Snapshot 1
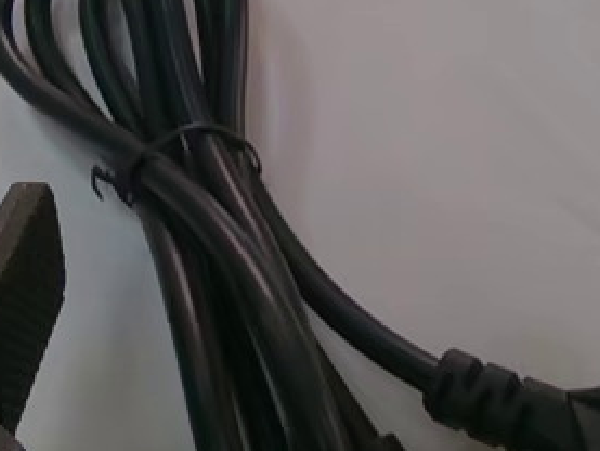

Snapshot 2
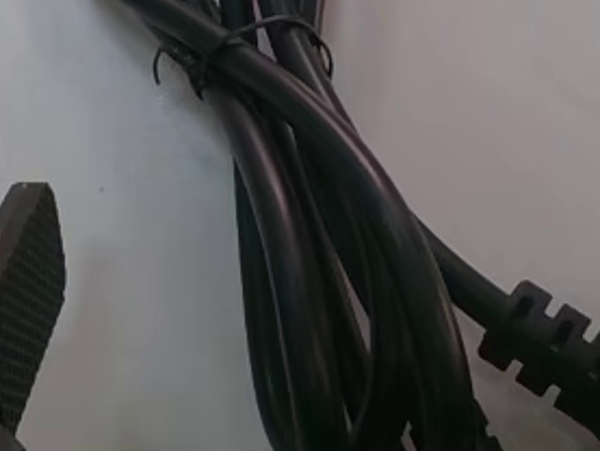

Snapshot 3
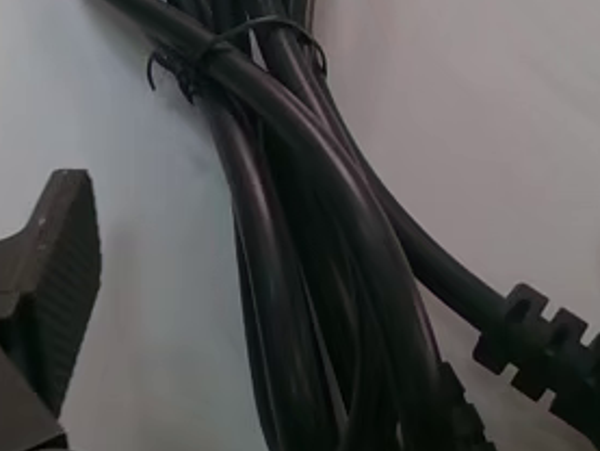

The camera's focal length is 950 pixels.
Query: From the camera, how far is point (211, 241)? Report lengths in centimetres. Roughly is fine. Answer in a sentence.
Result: From where the picture was taken, point (211, 241) is about 18 centimetres away.
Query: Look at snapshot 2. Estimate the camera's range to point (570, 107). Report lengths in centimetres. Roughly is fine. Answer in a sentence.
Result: The camera is separated from point (570, 107) by 18 centimetres.
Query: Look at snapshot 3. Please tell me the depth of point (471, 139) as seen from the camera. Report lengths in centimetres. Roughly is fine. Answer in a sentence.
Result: The distance between the lens and point (471, 139) is 17 centimetres.
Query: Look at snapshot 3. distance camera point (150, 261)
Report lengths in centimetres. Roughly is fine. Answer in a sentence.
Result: The distance between the lens and point (150, 261) is 18 centimetres.
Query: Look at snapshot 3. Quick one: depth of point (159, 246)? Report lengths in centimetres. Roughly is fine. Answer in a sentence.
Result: Seen from the camera, point (159, 246) lies at a depth of 18 centimetres.
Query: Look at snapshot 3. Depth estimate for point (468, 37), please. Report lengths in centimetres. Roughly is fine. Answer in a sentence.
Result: The scene depth at point (468, 37) is 18 centimetres.
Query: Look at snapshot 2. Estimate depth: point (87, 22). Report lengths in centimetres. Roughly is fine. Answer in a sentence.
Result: The distance from the camera to point (87, 22) is 20 centimetres.
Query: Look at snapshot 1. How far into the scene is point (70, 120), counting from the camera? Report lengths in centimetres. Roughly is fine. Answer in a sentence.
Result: The distance between the lens and point (70, 120) is 20 centimetres.
